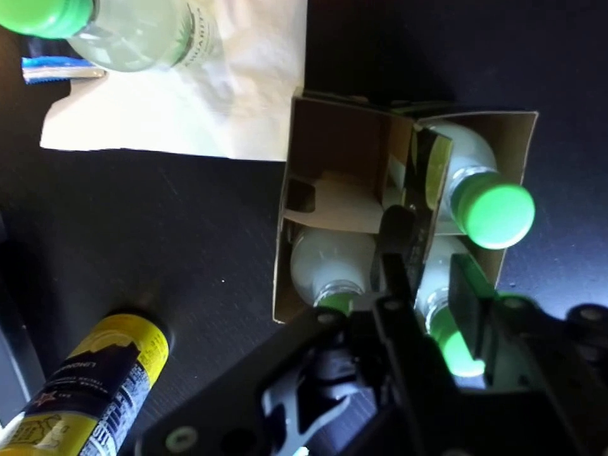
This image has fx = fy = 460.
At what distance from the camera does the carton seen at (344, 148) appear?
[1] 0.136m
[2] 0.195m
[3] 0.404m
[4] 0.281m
4

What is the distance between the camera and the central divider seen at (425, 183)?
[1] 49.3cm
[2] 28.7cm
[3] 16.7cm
3

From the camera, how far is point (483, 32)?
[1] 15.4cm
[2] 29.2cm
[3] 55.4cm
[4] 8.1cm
2

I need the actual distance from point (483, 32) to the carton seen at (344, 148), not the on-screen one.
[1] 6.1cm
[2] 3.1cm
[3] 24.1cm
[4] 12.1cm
4

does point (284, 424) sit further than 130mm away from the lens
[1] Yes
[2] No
2

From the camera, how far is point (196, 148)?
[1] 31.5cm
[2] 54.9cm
1

